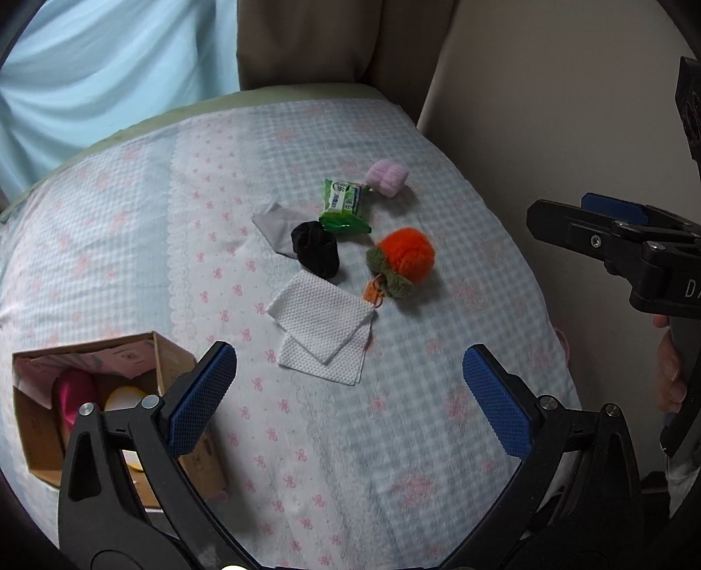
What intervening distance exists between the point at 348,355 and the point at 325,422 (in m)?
0.084

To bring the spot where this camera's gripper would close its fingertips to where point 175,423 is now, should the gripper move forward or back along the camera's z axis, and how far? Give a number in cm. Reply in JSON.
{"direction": "back", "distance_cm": 7.1}

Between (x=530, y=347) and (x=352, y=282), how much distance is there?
0.286 meters

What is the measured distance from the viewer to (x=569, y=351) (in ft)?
1.423

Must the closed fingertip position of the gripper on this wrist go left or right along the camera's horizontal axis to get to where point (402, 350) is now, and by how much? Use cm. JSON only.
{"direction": "right", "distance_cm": 6.3}

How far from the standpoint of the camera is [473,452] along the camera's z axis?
25.1 cm

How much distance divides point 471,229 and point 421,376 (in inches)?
10.00

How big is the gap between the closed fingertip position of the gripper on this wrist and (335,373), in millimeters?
183

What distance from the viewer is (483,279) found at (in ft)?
1.232

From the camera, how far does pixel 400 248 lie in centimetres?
31.2

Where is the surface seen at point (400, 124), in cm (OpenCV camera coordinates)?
(11.2, -32.5, 54.1)

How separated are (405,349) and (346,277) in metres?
0.118

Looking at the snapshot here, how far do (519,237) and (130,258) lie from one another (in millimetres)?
788

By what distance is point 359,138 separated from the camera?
1.615 feet

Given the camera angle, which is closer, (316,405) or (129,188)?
(316,405)

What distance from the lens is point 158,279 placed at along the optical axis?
0.313 meters

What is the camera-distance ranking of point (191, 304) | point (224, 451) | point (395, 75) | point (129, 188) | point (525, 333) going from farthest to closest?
point (395, 75)
point (129, 188)
point (525, 333)
point (191, 304)
point (224, 451)

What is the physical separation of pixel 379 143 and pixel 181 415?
1.753 ft

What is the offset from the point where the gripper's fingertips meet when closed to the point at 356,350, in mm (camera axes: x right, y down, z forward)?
(7, 62, 178)

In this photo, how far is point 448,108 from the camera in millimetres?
645

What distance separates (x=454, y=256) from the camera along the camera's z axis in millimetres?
388

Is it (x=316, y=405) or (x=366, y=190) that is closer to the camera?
(x=316, y=405)

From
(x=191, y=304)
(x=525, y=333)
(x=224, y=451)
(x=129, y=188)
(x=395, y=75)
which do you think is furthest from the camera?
(x=395, y=75)

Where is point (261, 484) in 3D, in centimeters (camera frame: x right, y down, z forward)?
(-9.8, 23.8, 21.6)

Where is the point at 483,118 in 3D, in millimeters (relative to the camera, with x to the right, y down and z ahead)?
(335, -380, 548)

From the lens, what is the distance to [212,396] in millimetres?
85
